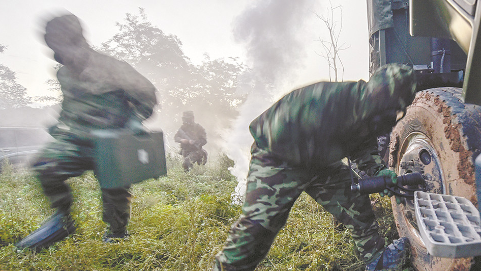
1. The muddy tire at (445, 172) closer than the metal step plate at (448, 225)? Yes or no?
No
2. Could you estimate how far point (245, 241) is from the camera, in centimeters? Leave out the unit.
150.1
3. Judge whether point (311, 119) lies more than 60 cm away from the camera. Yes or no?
Yes
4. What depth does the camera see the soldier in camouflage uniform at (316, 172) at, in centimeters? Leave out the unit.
161.8
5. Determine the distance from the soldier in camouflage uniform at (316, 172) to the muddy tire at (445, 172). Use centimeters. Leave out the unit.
60.7
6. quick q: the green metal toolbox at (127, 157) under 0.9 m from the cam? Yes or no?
No
